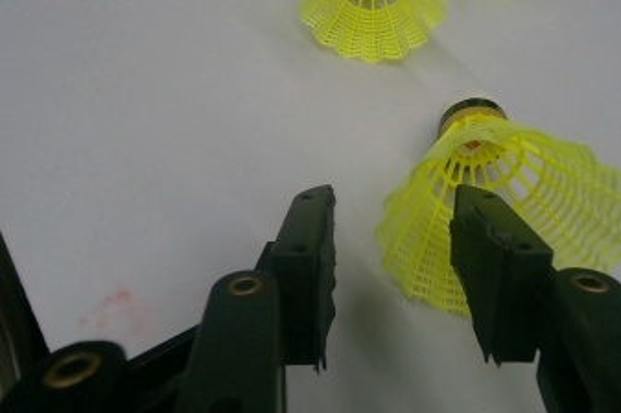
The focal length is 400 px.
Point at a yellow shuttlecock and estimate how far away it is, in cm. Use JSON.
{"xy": [371, 11], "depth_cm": 20.1}
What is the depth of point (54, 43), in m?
0.156
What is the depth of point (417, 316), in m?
0.124
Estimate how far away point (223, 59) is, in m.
0.170
